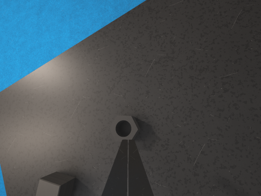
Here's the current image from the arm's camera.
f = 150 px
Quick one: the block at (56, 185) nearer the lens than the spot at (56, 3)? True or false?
True.
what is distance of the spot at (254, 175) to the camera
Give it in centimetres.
About 19.4 cm.
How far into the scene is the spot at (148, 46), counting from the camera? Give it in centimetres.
About 26.1 cm.
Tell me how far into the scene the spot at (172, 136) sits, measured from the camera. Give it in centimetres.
About 22.6 cm.
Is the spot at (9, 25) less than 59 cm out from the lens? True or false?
False.
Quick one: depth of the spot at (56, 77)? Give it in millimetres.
About 296 mm.
